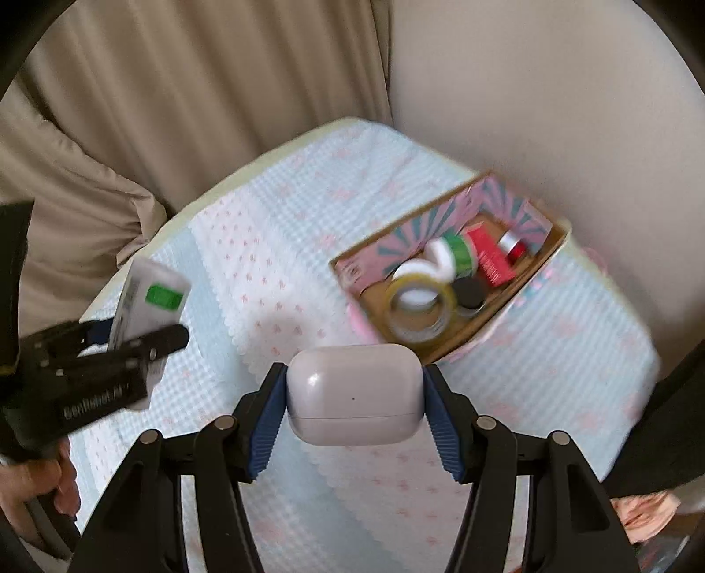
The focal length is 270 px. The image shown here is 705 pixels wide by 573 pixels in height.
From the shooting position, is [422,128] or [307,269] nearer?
[307,269]

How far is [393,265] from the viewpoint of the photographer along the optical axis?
0.394 meters

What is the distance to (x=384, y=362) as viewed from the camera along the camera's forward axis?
11.0 centimetres

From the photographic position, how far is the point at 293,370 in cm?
11.1

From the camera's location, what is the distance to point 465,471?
5.6 centimetres

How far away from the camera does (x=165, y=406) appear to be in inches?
14.65

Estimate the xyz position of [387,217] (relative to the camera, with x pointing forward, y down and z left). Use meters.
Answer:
(0.470, -0.154, -0.065)

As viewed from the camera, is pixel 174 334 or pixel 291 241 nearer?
pixel 174 334

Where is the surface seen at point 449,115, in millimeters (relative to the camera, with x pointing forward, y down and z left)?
(601, -537, -281)

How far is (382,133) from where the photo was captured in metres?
0.597

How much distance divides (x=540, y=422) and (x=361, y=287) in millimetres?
324

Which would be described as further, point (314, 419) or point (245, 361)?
point (245, 361)

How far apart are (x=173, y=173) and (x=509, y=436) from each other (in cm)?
85.5

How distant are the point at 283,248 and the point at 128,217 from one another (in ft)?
1.727

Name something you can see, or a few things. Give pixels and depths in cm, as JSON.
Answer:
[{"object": "red packet", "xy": [491, 260], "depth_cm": 35.2}, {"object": "green-labelled white bottle", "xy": [454, 256], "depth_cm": 34.4}, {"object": "white earbud case", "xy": [353, 390], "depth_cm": 10.5}, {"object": "yellow tape roll", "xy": [417, 315], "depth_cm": 36.9}]

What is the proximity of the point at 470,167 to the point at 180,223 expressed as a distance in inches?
33.18

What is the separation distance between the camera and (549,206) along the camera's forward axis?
525mm

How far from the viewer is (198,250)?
20.65 inches
